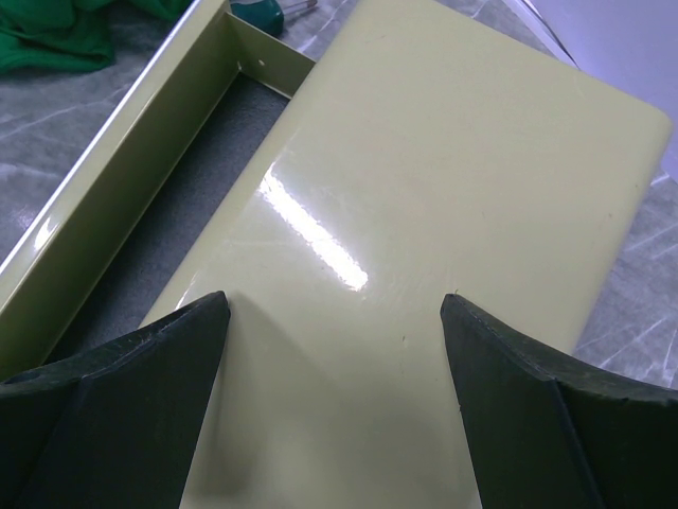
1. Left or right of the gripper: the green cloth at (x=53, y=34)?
Left, I think.
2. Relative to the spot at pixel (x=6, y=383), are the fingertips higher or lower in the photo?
The fingertips are higher in the photo.
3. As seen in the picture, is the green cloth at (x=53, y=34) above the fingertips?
Yes.
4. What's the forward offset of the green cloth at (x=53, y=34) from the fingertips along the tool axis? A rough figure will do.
Close to 26 centimeters.
